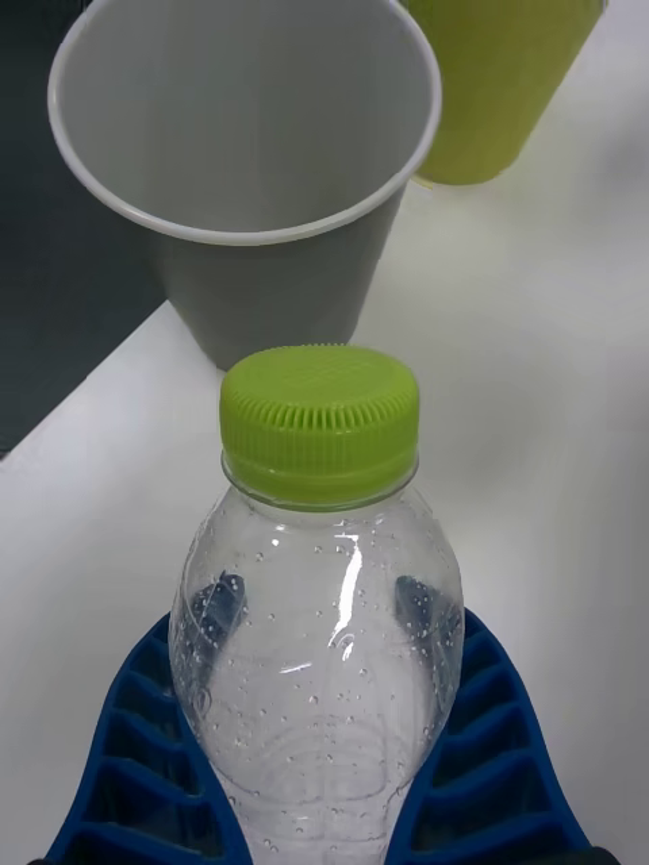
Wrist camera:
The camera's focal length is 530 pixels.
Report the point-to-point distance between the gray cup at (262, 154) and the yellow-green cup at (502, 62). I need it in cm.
20.0
